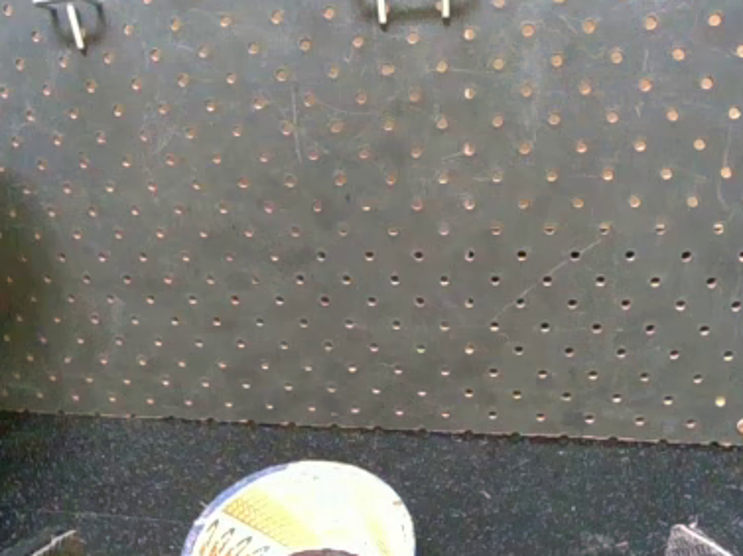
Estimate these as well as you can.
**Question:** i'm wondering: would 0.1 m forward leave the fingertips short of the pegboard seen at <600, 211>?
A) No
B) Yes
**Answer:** B

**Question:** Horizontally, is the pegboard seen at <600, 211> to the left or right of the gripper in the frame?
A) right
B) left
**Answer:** A

